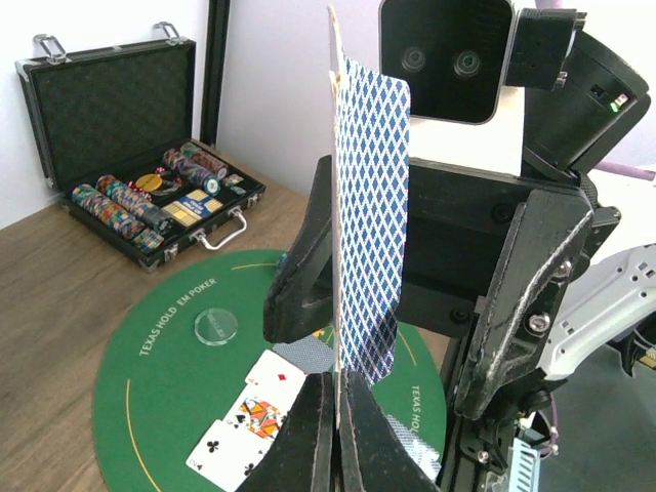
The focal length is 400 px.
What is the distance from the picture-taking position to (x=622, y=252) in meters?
0.438

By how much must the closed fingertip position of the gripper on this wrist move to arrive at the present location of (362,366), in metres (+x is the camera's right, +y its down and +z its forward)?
(0.008, -0.003, 0.015)

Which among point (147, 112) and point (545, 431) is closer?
point (545, 431)

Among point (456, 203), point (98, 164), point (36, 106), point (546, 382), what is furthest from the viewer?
point (98, 164)

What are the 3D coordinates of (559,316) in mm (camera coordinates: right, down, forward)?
(279, 82, 490)

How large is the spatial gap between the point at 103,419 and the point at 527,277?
1.696 ft

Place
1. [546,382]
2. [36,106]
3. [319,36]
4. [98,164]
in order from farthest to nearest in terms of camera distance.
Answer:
[319,36] > [98,164] > [36,106] > [546,382]

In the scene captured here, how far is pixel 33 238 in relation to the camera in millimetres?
619

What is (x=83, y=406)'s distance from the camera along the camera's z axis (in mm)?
472

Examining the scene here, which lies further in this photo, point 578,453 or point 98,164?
point 98,164

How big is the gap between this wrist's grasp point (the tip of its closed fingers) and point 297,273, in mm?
38

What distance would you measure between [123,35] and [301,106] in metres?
0.343

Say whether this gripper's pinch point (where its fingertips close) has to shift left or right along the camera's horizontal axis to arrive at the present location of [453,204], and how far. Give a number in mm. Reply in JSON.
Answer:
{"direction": "right", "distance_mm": 46}

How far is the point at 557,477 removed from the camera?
0.570 metres

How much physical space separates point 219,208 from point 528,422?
63.2 cm

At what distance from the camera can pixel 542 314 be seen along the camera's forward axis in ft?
0.459

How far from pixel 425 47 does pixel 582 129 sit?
10.4 centimetres

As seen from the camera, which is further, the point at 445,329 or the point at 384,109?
the point at 445,329

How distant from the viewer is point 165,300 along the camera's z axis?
1.978 ft

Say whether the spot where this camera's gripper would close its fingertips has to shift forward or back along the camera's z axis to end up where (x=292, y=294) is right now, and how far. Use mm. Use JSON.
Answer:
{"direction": "forward", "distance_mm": 22}

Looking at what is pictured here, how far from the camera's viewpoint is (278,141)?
3.005ft

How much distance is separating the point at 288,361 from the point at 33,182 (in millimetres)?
492

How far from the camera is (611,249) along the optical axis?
291 millimetres

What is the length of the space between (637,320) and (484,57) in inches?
16.91

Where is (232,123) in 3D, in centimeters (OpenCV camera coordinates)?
(-23.6, -29.7, 94.6)

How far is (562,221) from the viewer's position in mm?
124

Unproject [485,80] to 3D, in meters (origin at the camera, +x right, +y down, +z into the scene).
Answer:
(0.053, -0.058, 0.137)
